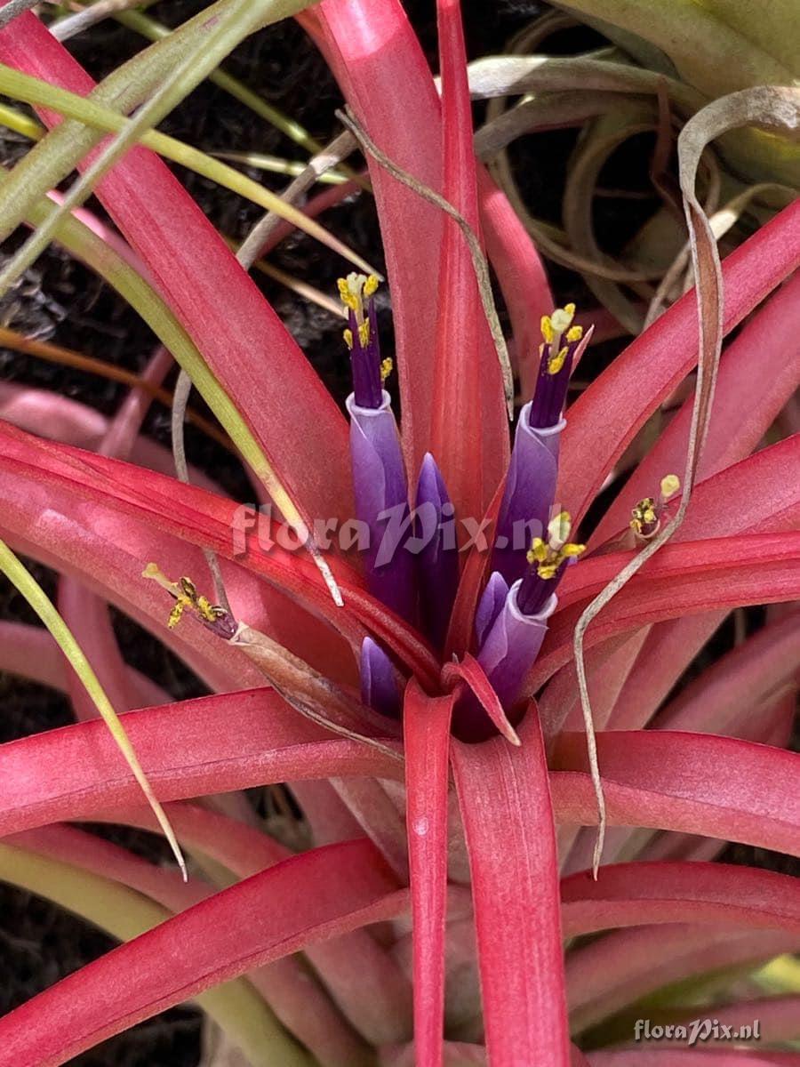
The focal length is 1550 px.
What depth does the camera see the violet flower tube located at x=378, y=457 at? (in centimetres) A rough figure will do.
24
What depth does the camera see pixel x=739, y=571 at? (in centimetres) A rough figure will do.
22
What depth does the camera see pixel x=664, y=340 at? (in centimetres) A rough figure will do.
25
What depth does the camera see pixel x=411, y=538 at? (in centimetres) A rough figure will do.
25
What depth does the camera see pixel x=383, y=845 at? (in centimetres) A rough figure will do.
27
